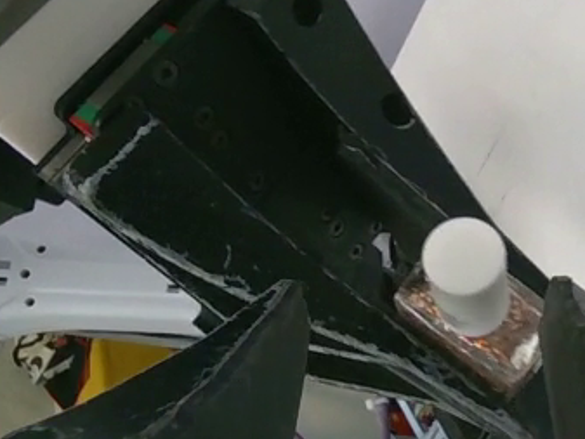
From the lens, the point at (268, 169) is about 18.2 cm away.
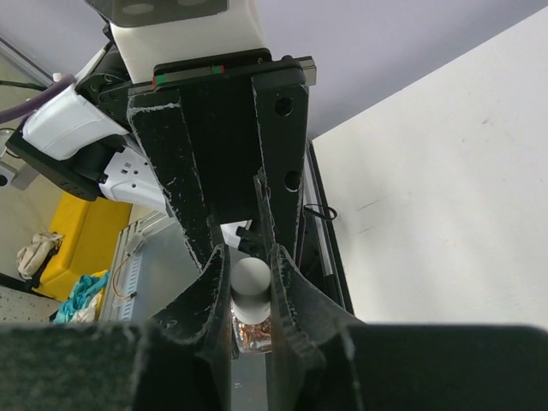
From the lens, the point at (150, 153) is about 14.8 cm away.
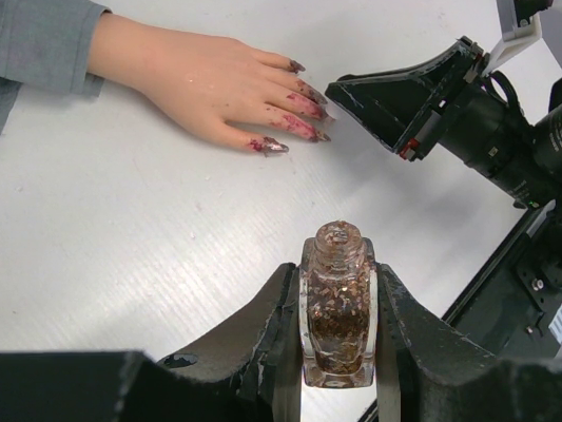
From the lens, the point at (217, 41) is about 37.6 cm away.
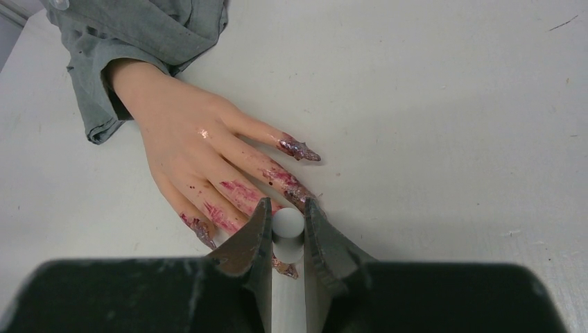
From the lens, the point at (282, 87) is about 23.5 cm away.
